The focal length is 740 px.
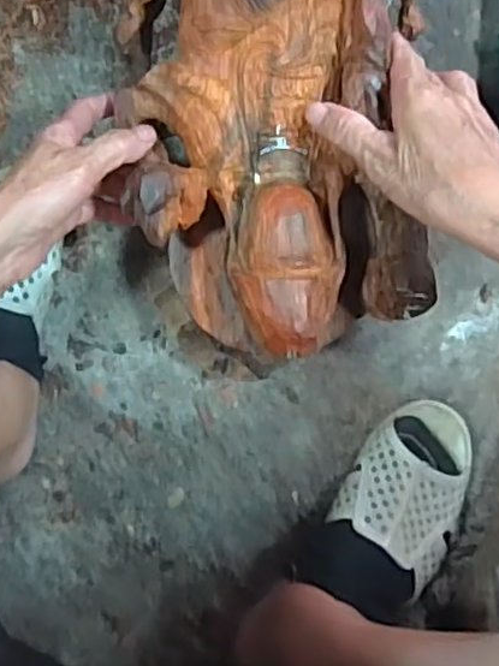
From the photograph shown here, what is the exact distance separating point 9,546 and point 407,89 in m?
0.466

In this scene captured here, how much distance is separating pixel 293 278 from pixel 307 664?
256mm

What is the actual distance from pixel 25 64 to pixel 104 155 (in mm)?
209

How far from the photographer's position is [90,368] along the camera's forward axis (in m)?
0.602

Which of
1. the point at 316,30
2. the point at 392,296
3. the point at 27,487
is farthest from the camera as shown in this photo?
the point at 27,487

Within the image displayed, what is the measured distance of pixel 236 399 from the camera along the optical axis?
613 mm

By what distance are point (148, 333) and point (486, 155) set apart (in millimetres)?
316

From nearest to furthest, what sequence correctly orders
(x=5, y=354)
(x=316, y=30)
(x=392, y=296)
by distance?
(x=316, y=30), (x=392, y=296), (x=5, y=354)

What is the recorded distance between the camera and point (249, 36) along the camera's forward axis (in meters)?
0.424

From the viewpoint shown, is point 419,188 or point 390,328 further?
point 390,328

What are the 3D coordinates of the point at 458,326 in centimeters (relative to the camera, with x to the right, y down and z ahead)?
(16.7, -0.9, 62.2)

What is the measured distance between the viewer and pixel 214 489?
24.41 inches

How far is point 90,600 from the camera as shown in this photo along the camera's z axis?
63.1 centimetres

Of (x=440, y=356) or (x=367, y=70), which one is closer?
(x=367, y=70)

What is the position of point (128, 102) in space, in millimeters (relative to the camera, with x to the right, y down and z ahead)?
(-79, -150, 463)

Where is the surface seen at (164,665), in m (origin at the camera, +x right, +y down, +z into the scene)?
(-0.072, 0.265, 0.652)

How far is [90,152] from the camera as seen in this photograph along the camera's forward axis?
16.31 inches

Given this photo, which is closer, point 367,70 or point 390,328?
point 367,70

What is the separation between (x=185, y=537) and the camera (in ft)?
2.054

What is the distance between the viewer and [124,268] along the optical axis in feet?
1.931

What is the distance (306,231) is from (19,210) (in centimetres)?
16.5

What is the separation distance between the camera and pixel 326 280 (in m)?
0.448

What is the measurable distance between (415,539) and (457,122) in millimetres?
329
